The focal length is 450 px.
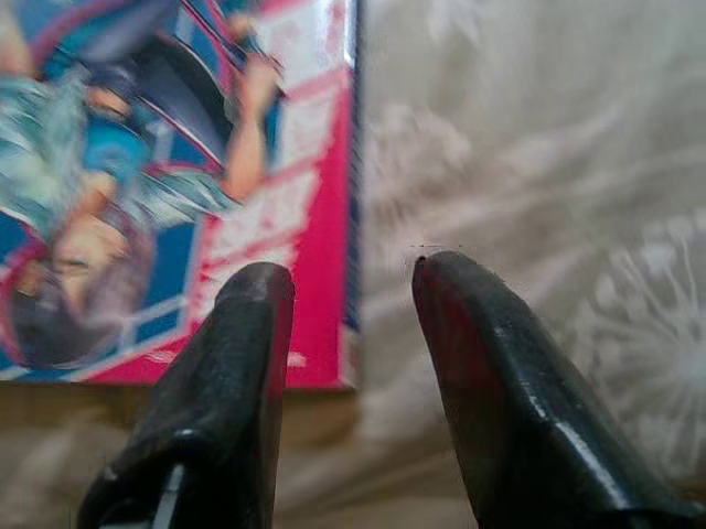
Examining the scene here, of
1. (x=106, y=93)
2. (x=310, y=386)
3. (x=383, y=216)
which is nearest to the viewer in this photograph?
(x=310, y=386)

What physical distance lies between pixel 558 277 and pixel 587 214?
0.076ft

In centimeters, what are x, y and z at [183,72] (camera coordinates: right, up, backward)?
(-6.6, 7.6, -17.6)

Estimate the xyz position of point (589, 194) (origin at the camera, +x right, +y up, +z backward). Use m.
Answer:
(0.079, 0.022, -0.142)

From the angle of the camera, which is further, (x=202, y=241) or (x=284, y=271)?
(x=202, y=241)

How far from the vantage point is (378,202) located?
0.500ft

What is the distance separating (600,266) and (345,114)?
10.1 cm

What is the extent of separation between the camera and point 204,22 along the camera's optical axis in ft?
0.60

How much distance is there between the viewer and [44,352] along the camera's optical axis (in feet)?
0.47

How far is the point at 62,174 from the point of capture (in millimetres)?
169

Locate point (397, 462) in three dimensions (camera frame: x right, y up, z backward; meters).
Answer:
(0.016, -0.064, -0.140)

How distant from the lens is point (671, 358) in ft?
0.43

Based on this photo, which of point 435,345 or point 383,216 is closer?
point 435,345

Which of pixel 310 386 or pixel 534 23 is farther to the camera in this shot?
pixel 534 23

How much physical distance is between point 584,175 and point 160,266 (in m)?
0.15

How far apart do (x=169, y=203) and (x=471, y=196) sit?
0.350 feet

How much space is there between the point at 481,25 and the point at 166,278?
5.94 inches

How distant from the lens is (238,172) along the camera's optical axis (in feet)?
0.52

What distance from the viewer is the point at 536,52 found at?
161mm

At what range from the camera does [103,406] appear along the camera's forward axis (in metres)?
0.15

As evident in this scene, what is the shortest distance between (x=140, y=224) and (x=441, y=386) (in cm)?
11.9

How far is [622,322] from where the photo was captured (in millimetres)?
133

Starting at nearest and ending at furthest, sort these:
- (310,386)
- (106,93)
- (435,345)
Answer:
(435,345) → (310,386) → (106,93)
